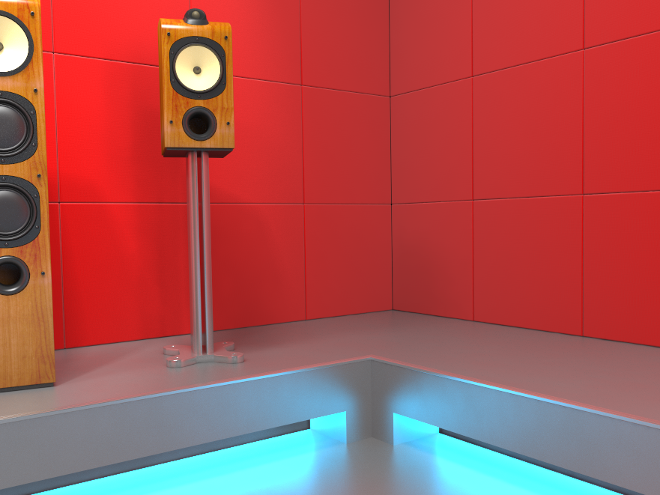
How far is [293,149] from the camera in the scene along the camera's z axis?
280cm

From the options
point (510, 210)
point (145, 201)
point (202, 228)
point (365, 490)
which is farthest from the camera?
point (510, 210)

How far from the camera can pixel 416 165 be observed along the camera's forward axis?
299 centimetres

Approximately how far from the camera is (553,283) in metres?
2.44

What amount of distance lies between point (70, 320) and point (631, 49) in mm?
2073

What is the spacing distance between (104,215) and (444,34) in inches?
62.3

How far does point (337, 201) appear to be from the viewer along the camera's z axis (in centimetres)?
294

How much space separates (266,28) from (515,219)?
125 centimetres

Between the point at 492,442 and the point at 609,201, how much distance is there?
102 centimetres

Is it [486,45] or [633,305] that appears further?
[486,45]

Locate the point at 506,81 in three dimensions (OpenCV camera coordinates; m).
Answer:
(0.68, -0.64, 2.58)

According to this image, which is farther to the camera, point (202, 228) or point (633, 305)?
point (633, 305)

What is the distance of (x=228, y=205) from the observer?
2622 millimetres

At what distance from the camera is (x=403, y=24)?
3030mm

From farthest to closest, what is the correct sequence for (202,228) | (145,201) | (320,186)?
(320,186) → (145,201) → (202,228)

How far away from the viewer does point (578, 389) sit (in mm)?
1623

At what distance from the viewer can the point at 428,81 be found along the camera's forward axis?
2914 millimetres

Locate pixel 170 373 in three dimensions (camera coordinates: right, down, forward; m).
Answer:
(-0.45, 0.36, 1.86)

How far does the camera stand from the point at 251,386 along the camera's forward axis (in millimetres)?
1791

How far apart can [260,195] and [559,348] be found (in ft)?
4.22

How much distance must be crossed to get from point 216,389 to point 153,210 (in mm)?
939

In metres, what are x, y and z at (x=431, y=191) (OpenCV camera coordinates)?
(0.44, -0.25, 2.92)

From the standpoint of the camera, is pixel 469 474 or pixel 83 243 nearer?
pixel 469 474
